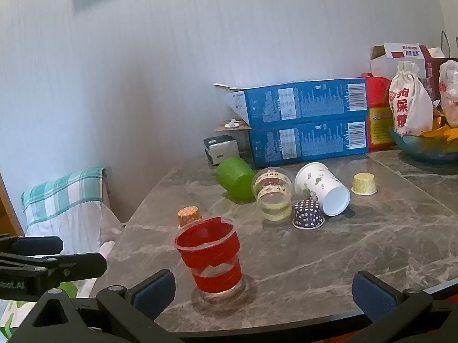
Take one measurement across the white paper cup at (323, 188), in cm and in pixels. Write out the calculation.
Actual span ≈ 9.5 cm
Edges: (299, 171), (347, 205)
Apparent span = sqrt((347 - 299)^2 + (205 - 171)^2) = 59 px
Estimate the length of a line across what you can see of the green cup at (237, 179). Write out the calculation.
Actual span ≈ 6.3 cm
Edges: (227, 191), (250, 167)
Apparent span = sqrt((250 - 227)^2 + (191 - 167)^2) = 33 px
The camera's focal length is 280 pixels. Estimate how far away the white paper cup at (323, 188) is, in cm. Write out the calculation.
Depth = focal length * actual span / apparent span = 280 * 9.5 / 59 = 45.1 cm
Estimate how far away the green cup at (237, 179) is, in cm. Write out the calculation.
Depth = focal length * actual span / apparent span = 280 * 6.3 / 33 = 53.5 cm
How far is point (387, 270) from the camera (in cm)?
29.2
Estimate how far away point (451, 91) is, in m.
0.453
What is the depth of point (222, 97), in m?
0.858
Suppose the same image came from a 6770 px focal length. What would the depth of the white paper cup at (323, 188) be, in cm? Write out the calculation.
Depth = focal length * actual span / apparent span = 6770 * 9.5 / 59 = 1090.1 cm
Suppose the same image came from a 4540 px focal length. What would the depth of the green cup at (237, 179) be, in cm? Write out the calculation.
Depth = focal length * actual span / apparent span = 4540 * 6.3 / 33 = 866.7 cm
